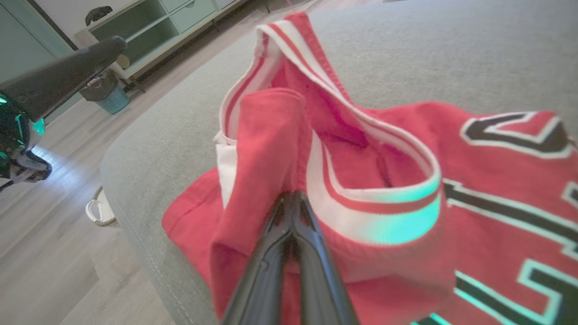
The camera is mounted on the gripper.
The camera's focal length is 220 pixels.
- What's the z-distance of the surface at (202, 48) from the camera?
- 189.2 cm
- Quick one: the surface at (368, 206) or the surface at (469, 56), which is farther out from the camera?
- the surface at (469, 56)
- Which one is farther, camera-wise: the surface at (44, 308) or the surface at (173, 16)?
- the surface at (173, 16)
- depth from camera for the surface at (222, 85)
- 30.9 cm
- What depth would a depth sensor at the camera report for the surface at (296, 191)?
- 10.0 cm
